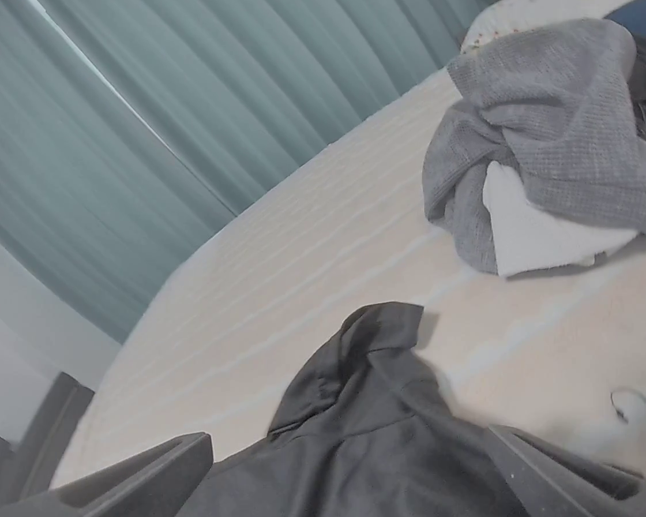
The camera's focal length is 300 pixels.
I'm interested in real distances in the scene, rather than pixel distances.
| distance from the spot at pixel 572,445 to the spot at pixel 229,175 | 62.3 inches |
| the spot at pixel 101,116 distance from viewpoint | 51.1 inches |
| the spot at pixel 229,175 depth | 58.1 inches |
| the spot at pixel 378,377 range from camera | 7.6 inches |
